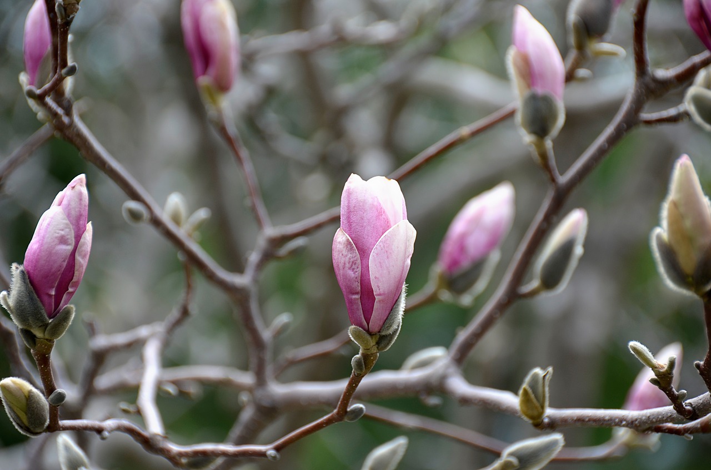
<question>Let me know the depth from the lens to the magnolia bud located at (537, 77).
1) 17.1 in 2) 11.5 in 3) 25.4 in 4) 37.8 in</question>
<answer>1)</answer>
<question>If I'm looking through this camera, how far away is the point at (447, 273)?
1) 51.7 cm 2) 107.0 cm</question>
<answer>1)</answer>
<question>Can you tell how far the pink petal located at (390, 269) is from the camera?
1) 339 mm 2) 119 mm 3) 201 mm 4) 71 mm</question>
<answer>1)</answer>
